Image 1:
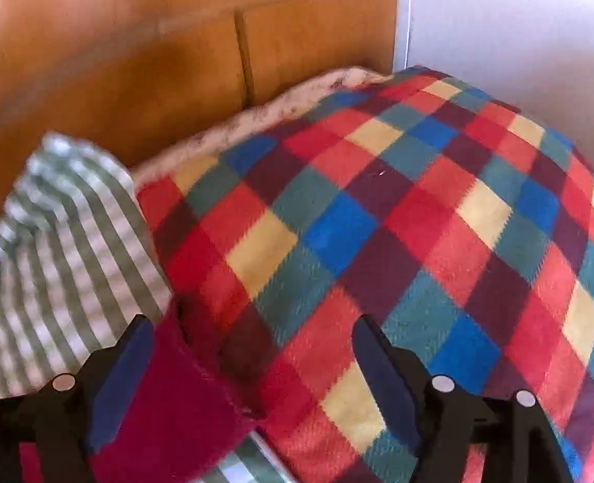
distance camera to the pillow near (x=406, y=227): 21 centimetres.
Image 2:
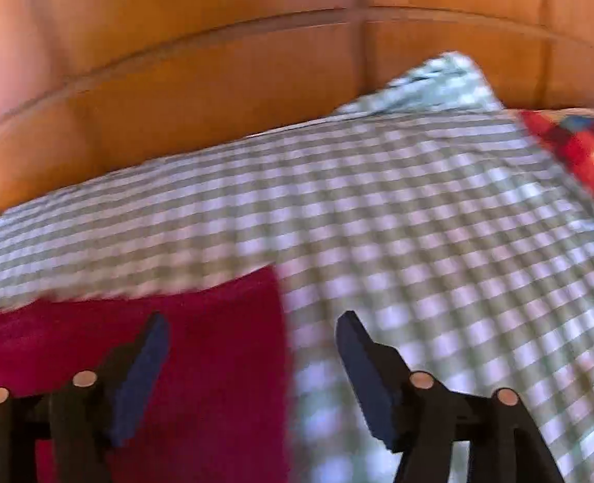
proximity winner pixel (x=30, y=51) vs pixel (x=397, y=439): Pixel (x=397, y=439).
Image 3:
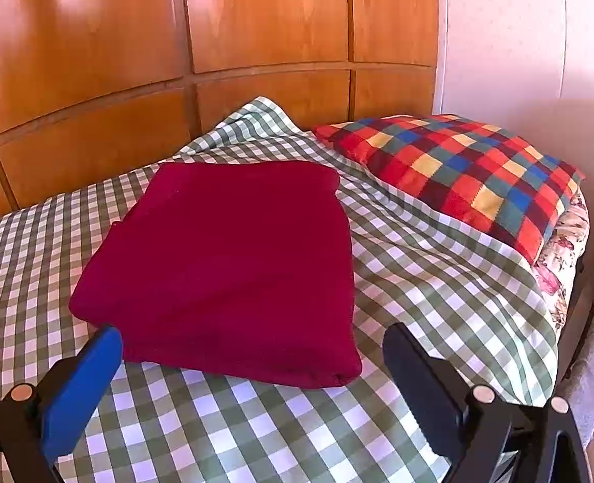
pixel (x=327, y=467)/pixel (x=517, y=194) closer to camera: Pixel (x=327, y=467).
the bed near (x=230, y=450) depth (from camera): 17 centimetres.
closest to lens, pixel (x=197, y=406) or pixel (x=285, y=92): Pixel (x=197, y=406).
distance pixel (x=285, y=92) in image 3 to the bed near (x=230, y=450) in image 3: 59 centimetres.
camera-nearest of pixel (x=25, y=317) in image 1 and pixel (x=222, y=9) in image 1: Pixel (x=25, y=317) in image 1.
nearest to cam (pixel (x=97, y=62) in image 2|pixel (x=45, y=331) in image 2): Pixel (x=45, y=331) in image 2.
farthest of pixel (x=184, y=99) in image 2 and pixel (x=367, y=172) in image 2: Pixel (x=184, y=99) in image 2.
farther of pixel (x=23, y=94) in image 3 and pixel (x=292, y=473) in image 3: Pixel (x=23, y=94) in image 3.
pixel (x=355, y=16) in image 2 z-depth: 30 centimetres.
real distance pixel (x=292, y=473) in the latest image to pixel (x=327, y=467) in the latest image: 2 centimetres.
